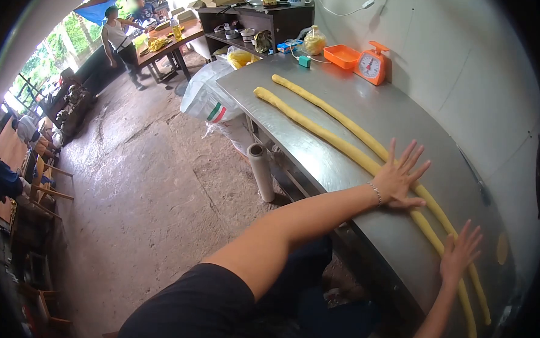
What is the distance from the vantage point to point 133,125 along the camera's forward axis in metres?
1.854

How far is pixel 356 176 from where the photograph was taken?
43.4 cm

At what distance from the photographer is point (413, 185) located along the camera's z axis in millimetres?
388

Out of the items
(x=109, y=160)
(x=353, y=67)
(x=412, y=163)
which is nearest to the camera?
(x=412, y=163)

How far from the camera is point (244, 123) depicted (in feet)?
3.222

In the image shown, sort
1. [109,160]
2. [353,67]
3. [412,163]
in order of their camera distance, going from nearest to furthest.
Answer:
[412,163], [353,67], [109,160]

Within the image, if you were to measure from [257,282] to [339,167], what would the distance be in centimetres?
34.3

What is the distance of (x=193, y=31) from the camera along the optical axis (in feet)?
8.490

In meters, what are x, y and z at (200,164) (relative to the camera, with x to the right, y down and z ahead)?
(-0.551, -0.038, 1.415)

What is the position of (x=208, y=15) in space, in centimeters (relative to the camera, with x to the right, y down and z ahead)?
(-50.6, -131.0, 111.9)

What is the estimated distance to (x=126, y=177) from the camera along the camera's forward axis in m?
1.390

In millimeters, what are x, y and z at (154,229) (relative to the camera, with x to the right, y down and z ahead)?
(-847, 439, 1132)

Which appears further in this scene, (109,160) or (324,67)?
(109,160)

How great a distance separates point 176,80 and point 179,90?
387mm

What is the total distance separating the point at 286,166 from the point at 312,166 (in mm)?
368

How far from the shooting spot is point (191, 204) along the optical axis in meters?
1.251

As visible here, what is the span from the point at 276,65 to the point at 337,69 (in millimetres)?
261

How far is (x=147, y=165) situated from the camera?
1446mm

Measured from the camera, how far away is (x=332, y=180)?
0.441 metres

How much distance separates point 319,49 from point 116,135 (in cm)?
247.5

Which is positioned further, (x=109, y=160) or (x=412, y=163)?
(x=109, y=160)

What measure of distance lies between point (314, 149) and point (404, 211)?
29.2cm

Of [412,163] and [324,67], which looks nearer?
[412,163]
